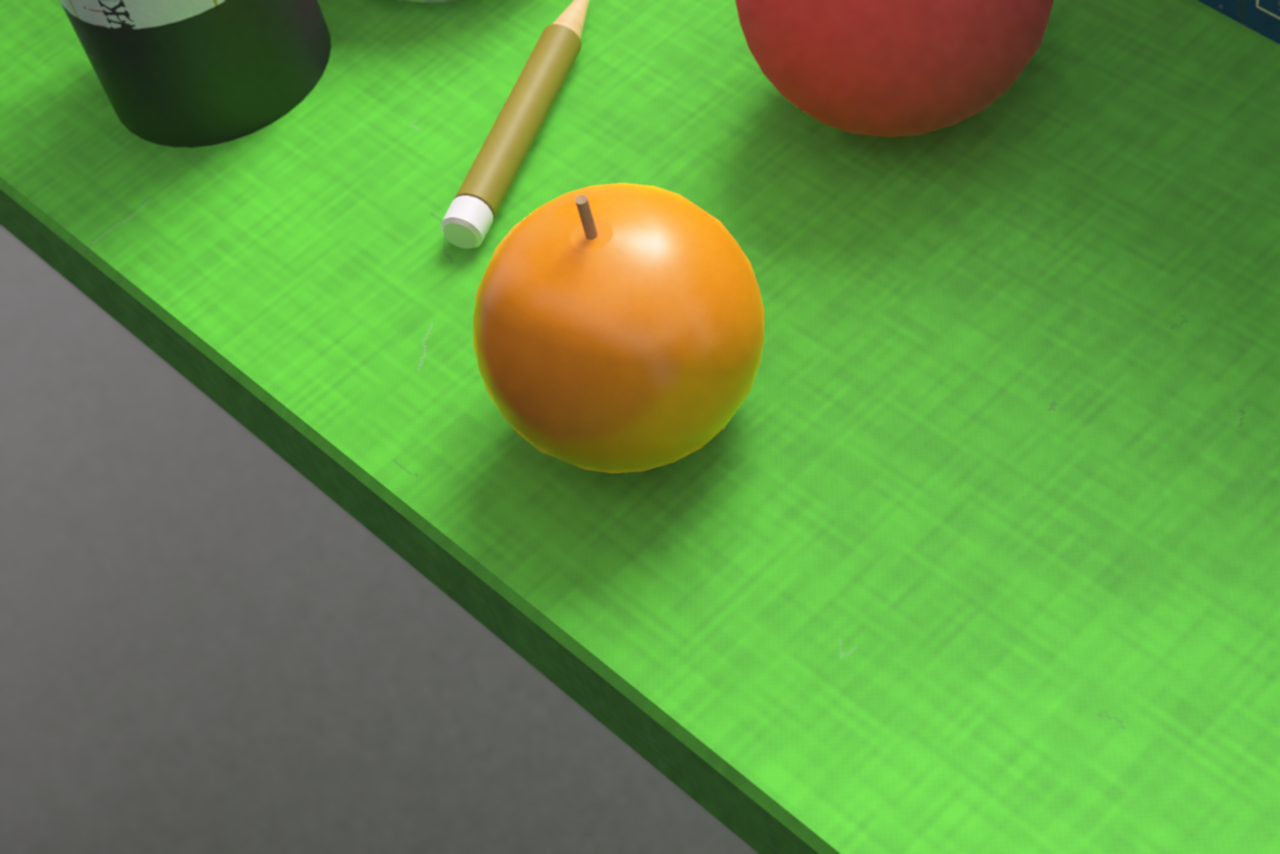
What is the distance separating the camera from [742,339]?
441 millimetres

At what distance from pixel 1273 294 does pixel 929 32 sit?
9.2 cm

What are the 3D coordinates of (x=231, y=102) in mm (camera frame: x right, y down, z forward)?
(-102, -81, 553)

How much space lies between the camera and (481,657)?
153.6 cm

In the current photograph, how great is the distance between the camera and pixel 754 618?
0.440 metres

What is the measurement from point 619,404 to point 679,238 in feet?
0.116

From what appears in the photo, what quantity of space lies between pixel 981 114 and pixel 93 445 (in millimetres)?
1321

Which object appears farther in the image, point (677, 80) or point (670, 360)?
point (677, 80)

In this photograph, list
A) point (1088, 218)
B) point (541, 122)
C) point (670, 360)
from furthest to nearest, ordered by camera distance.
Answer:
point (541, 122) > point (1088, 218) > point (670, 360)

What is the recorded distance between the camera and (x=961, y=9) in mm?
470

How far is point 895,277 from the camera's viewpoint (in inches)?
19.30

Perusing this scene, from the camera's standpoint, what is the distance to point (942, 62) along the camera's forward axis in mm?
476

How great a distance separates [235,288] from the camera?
52.7cm

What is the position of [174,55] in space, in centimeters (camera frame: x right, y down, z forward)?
(-11.4, -9.1, 53.9)

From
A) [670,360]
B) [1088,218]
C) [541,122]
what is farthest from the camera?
[541,122]

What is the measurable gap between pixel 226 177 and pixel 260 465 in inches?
45.39

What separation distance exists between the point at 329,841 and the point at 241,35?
39.41 inches

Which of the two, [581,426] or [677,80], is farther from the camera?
[677,80]

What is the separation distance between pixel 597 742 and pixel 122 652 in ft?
1.216

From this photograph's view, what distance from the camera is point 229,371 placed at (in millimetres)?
512

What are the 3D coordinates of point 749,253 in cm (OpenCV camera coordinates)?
(2.5, -4.0, 50.3)

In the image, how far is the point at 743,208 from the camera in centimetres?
51.3
